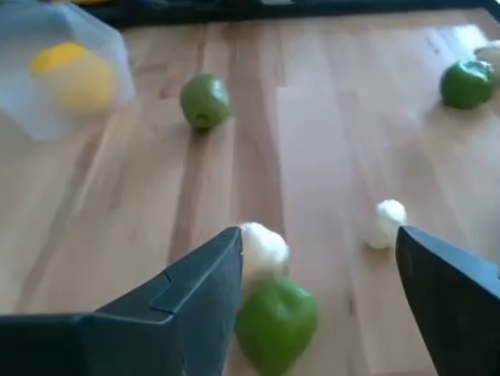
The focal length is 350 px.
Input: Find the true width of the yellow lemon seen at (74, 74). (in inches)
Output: about 2.4in
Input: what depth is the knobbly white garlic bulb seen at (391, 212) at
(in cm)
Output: about 24.0cm
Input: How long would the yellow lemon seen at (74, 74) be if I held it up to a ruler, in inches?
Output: about 3.3in
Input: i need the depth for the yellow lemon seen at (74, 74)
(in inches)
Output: about 12.7in
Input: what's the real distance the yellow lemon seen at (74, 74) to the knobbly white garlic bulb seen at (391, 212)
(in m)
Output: about 0.307m
